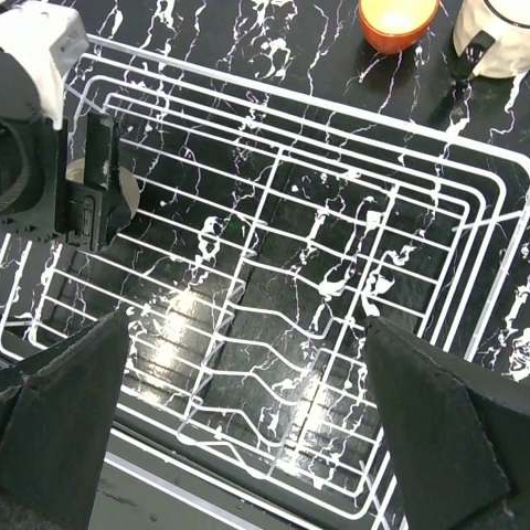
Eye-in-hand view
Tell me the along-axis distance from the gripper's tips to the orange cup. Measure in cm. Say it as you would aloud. Thirty-one centimetres.
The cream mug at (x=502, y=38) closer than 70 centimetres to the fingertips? Yep.
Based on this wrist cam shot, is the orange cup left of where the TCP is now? Nope.
